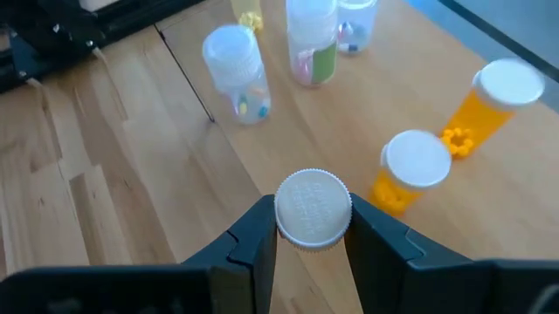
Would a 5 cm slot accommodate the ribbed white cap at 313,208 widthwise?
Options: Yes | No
Yes

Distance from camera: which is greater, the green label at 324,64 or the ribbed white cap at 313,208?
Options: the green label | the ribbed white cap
the green label

